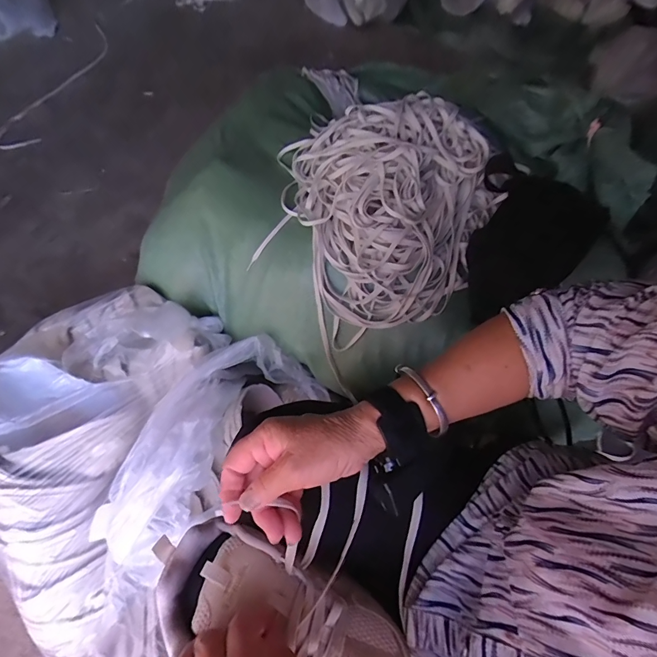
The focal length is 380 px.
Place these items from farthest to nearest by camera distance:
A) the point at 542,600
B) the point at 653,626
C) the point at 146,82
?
the point at 146,82
the point at 542,600
the point at 653,626

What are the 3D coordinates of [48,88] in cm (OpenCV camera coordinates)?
(-108.0, -92.5, 148.3)

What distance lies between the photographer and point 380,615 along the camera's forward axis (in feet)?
1.070

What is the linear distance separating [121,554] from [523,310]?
59.9 centimetres

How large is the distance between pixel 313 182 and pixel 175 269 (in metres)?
0.300

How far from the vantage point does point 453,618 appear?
309 millimetres

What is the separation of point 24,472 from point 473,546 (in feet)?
1.914

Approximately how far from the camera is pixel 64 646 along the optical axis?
545 mm

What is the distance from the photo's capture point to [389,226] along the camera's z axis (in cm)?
54.0

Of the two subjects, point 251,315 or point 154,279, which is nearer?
point 251,315

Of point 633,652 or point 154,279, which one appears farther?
point 154,279

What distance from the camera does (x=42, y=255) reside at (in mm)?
1035

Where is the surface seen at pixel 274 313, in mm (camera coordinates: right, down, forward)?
(-89, -25, 639)

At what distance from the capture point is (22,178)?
1.203m

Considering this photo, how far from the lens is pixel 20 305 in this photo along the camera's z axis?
3.008 ft

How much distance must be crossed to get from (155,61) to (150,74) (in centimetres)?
11.8

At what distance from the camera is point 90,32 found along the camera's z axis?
5.588 ft

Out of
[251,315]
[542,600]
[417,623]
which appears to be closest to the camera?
[542,600]

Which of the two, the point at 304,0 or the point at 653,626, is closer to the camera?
the point at 653,626

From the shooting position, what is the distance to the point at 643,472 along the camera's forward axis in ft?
0.668

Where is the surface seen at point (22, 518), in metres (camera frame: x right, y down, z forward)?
(-0.417, 0.259, 0.523)

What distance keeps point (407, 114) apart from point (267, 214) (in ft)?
0.852

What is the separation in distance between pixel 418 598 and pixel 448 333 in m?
0.353
